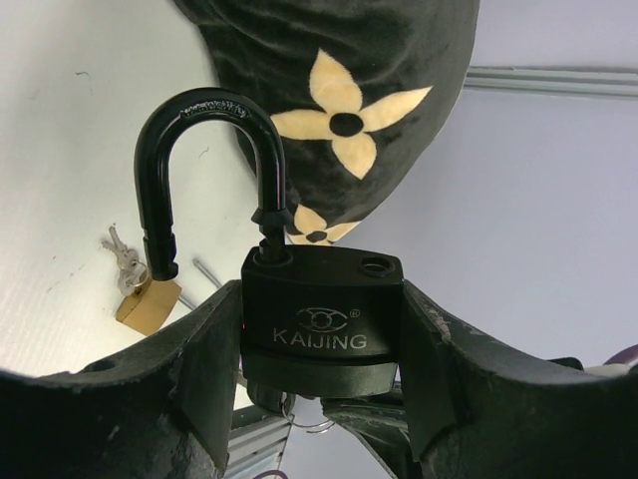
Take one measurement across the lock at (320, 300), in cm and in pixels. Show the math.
True span ≈ 5.2 cm
Edge pixels: (317, 396), (323, 246)
Span in pixels = √((323 - 317)² + (396 - 246)²) = 150 px
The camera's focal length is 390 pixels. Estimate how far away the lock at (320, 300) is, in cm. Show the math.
Distance from the camera = focal length · true span / span in pixels = 390 · 5.2 / 150 = 13.5 cm
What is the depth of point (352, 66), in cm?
33.3
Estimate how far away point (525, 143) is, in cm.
70.6
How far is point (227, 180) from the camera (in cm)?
44.3
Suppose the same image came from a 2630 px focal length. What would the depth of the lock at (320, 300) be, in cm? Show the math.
Distance from the camera = focal length · true span / span in pixels = 2630 · 5.2 / 150 = 91.2 cm
